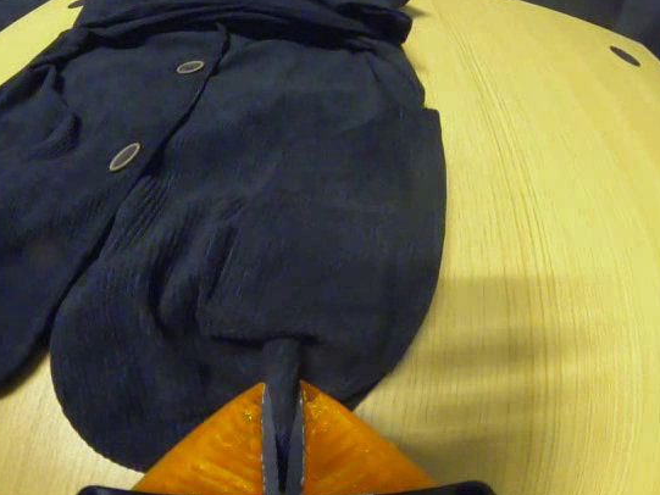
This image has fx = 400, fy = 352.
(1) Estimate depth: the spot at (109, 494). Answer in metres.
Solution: 0.061 m
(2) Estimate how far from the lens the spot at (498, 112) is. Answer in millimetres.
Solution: 269 mm
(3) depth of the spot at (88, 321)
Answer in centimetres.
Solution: 13.8 cm
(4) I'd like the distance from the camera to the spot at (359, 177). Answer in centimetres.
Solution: 20.1 cm
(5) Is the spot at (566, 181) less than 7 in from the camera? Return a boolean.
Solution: false
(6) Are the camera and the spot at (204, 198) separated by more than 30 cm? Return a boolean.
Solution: false
